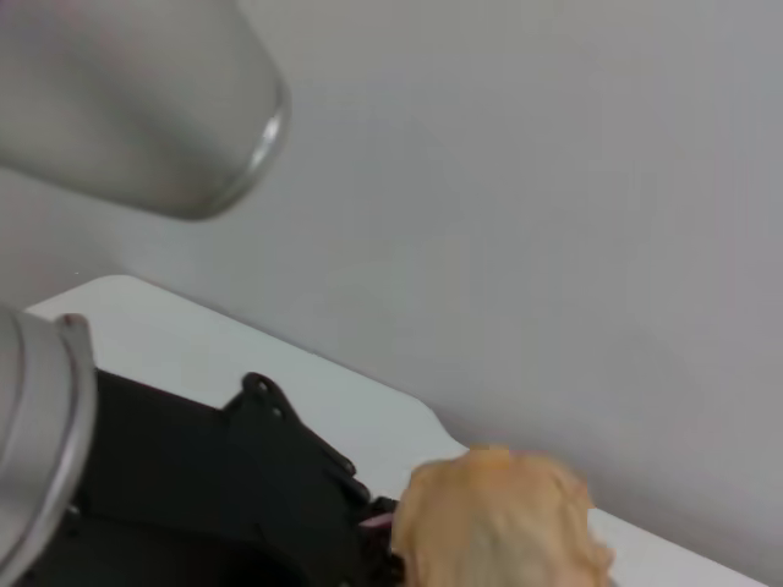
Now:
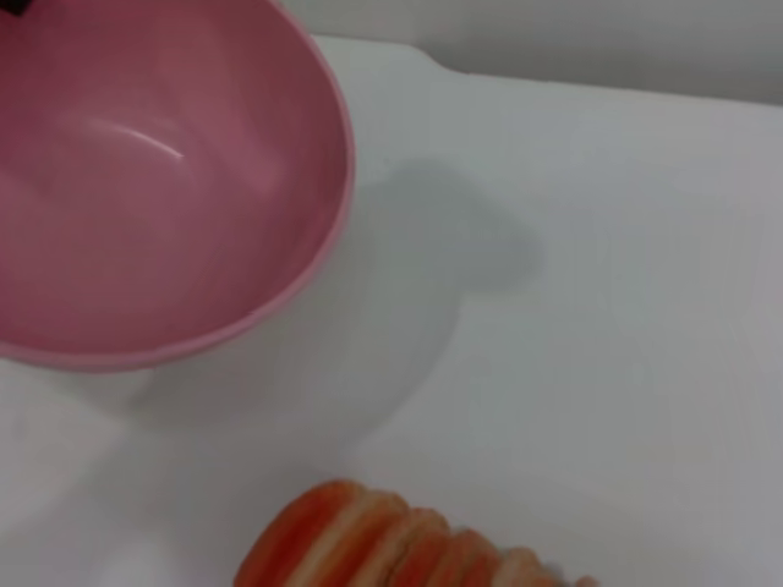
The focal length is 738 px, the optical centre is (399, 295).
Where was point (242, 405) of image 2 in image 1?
out of view
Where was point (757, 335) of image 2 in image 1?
out of view
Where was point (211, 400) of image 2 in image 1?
out of view
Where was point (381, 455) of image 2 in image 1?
out of view
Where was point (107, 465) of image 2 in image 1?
out of view
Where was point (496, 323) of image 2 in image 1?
out of view
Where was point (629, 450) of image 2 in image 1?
out of view
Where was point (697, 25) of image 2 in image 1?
[655, 468]
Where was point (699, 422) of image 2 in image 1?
out of view
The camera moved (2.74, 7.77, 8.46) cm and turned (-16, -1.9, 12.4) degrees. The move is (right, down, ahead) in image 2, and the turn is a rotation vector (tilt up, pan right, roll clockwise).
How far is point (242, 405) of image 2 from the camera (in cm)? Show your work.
Match in image 1: out of view, so can't triangulate
Depth ≈ 31.9 cm
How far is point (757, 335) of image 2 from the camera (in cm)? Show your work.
Match in image 1: out of view, so can't triangulate
Depth ≈ 31.0 cm
